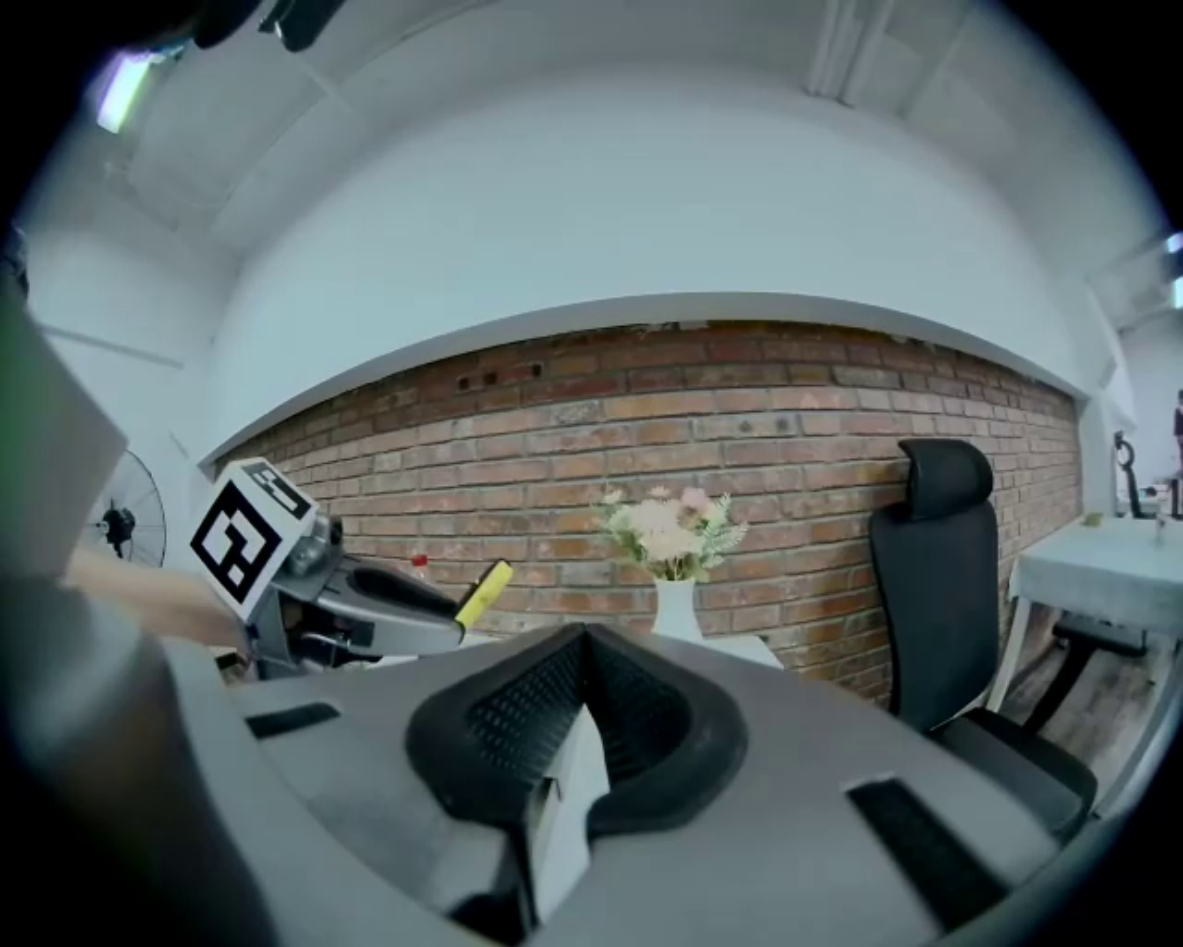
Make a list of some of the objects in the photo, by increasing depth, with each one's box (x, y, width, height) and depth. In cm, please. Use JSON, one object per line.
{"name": "pink white flower bouquet", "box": [603, 486, 146, 95], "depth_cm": 35.4}
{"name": "white flower vase", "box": [652, 579, 50, 63], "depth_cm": 35.6}

